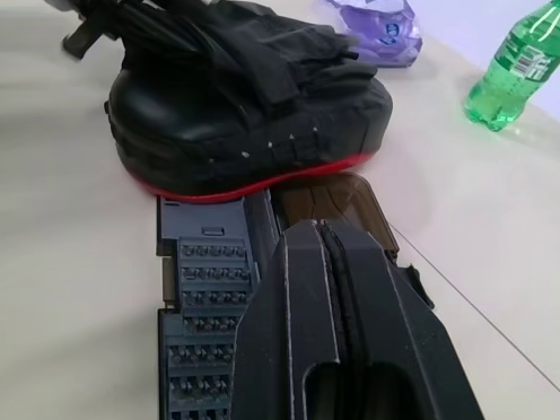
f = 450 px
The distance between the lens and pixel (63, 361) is 21.2 cm.
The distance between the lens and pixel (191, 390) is 21.0 cm.
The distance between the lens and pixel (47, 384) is 20.3 cm.
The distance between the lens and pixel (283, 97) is 28.3 cm.
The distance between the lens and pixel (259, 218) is 30.2 cm.
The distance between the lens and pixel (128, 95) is 27.3 cm.
